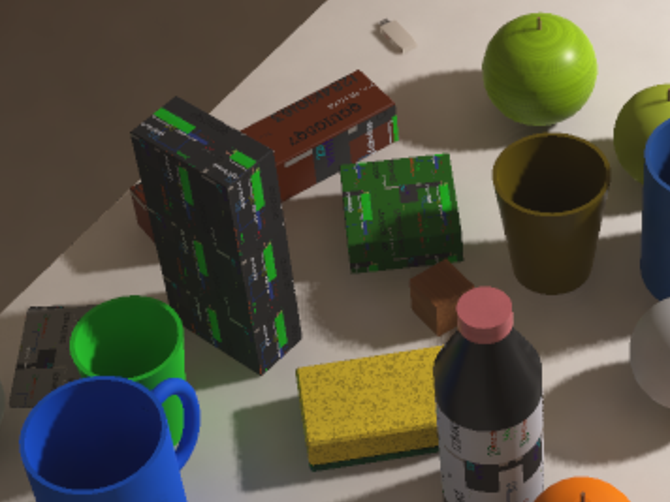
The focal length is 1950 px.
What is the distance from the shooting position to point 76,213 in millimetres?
2649

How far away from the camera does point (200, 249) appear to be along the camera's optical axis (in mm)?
1202

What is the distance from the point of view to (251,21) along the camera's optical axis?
2.89 metres

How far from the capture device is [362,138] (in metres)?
1.37

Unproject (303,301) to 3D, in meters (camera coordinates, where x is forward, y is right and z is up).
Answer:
(1.298, -0.021, -0.034)

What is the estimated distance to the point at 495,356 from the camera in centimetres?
105.7

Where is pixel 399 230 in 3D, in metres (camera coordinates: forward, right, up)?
(1.293, 0.043, 0.014)

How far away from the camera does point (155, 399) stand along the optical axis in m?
1.11

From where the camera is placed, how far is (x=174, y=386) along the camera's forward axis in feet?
3.73

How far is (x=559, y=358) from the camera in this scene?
1245mm

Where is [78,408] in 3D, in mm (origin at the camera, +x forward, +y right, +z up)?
(1134, -149, -92)

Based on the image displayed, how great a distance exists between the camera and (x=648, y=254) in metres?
1.25
